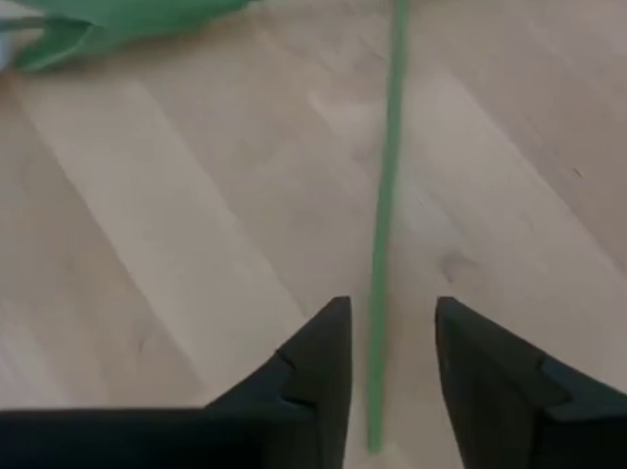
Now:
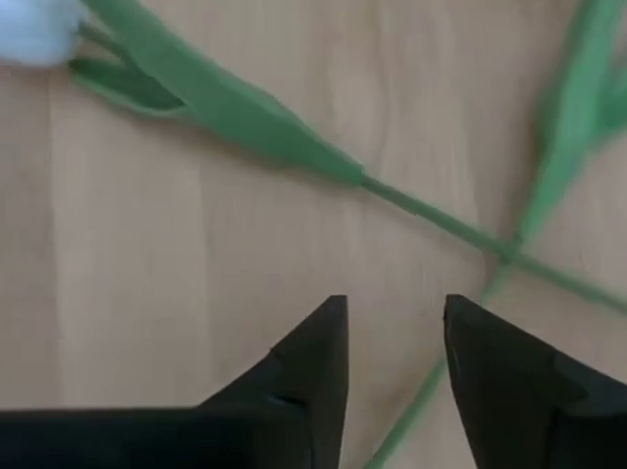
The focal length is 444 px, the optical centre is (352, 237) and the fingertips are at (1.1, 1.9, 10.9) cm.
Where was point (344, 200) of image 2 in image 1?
[253, 25]
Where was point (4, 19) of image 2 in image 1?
out of view
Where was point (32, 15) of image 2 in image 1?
out of view
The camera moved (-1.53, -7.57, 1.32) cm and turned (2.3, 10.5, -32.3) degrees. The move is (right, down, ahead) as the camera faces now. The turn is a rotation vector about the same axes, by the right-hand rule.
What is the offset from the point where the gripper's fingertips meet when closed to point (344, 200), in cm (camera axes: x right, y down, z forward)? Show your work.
Match in image 1: (253, 25)
Lens distortion: small
Corrected for the turn = (253, 25) rotated by (-2.3, -10.5, 32.3) degrees = (300, -3)
Disparity in y = -3 - 200 = -203 px
Pixels from centre = -3 - 237 = -240 px
Depth = (focal length * move down - pixels from centre * move ahead) / disparity = (444 * (-7.57) - (-240) * 1.32) / (-203) = (-3361.08 - (-316.8)) / (-203) = -3044.28 / (-203) = 15.0 cm
Right of the camera = (x - centre x) * depth / focal length = (344 - 352) * 15.0 / 444 = -0.3 cm
Down from the camera = (y - centre y) * depth / focal length = (200 - 237) * 15.0 / 444 = -1.2 cm
From the fingertips = (right, down, depth) - fingertips = (-0.3, -1.2, 15.0) - (1.1, 1.9, 10.9) = (-1.4, -3.1, 4.1) cm
Between the fingers? no
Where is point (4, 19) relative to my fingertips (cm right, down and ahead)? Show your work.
Match in image 1: out of view, so can't triangulate
Depth by eye ~ 12.2 cm
Right of the camera ~ -9.7 cm
Down from the camera ~ -6.1 cm
From the fingertips = (right, down, depth) - fingertips = (-9.7, -6.1, 12.2) - (1.1, 1.9, 10.9) = (-10.8, -8.0, 1.3) cm
Between the fingers? no
